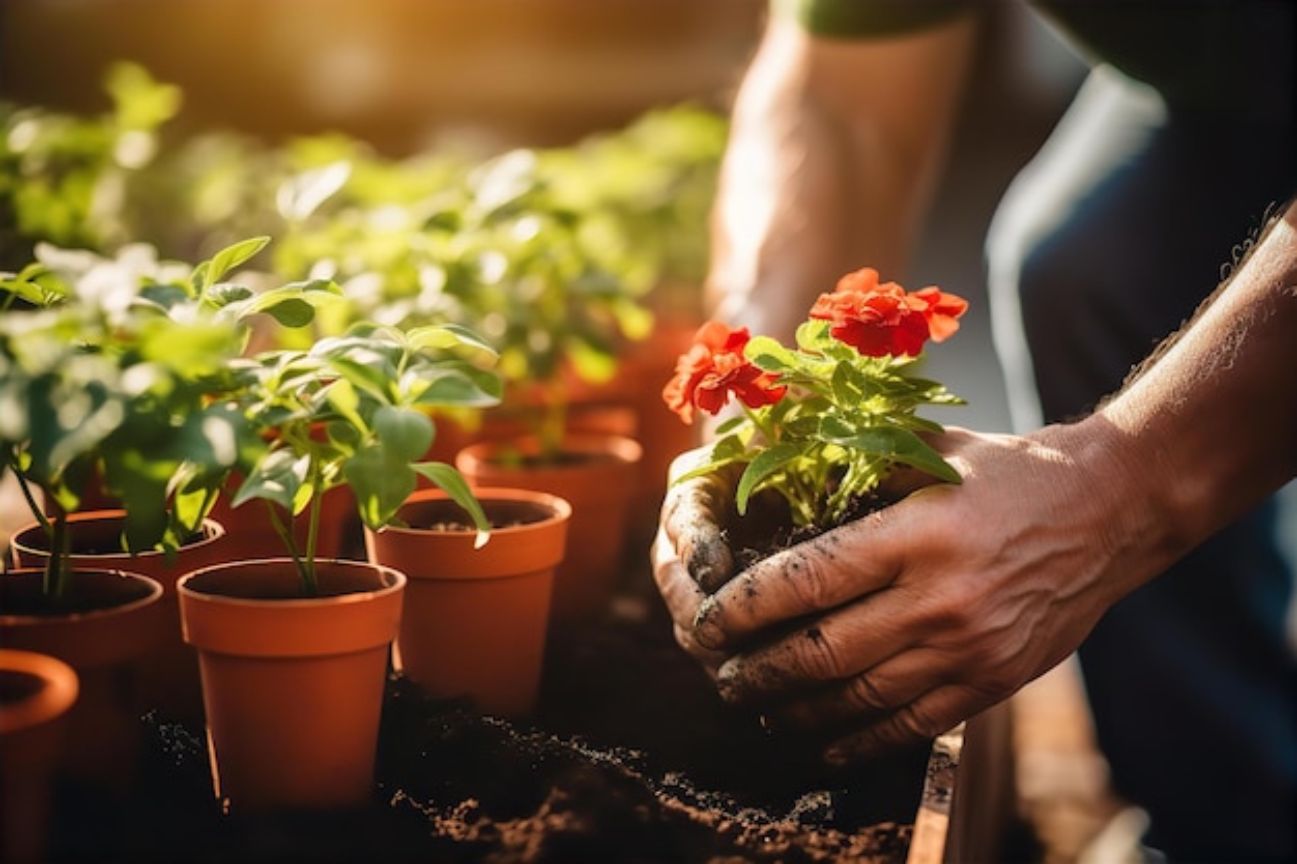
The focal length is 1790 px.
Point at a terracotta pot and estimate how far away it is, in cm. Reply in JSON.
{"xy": [293, 678], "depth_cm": 73.1}
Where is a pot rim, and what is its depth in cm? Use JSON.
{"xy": [289, 601], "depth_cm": 72.5}
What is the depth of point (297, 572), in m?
0.78
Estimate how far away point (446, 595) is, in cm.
84.6
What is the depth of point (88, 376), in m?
0.65
